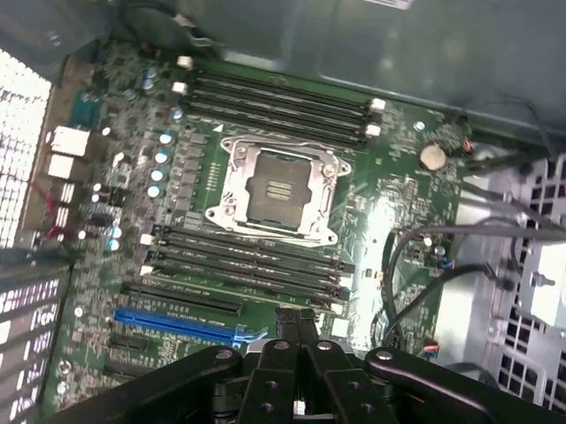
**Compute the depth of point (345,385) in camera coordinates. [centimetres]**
8.2 centimetres.

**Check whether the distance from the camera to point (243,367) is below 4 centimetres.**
No.

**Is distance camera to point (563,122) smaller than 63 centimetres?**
Yes.

